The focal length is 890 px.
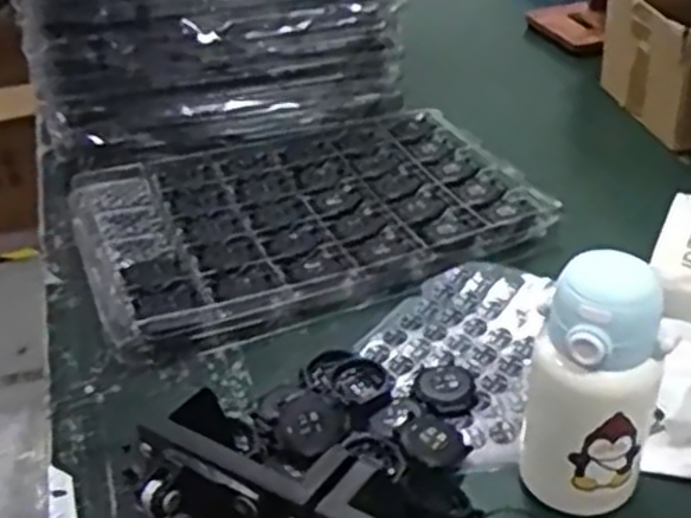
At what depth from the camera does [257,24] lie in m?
1.062

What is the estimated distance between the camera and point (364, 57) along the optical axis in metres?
1.139

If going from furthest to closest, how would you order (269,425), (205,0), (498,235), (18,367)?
(18,367), (205,0), (498,235), (269,425)

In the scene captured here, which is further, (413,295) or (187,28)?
(187,28)

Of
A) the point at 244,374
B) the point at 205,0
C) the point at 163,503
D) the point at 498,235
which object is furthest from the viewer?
the point at 205,0

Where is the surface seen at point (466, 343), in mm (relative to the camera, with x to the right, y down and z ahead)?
(103, 72, 753)

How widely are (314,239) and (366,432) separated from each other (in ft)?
0.910

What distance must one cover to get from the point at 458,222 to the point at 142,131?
43.9 cm

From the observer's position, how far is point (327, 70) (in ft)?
3.727

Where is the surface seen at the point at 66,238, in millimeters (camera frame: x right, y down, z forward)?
(-293, -22, 954)

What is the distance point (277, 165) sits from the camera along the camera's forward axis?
3.386 feet

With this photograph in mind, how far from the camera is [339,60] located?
3.722 ft

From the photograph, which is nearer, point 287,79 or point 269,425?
point 269,425

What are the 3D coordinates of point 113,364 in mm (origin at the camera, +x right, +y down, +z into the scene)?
(-197, 90, 766)

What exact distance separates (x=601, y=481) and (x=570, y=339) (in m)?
0.116

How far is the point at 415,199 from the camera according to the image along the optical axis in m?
0.936

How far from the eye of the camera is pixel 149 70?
110.1 centimetres

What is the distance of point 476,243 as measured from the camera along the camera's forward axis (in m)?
0.851

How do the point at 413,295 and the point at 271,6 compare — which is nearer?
the point at 413,295

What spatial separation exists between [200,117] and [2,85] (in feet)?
4.625

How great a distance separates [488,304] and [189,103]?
0.500 metres

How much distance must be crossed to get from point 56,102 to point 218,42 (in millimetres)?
202

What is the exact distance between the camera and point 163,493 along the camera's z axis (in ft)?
1.170
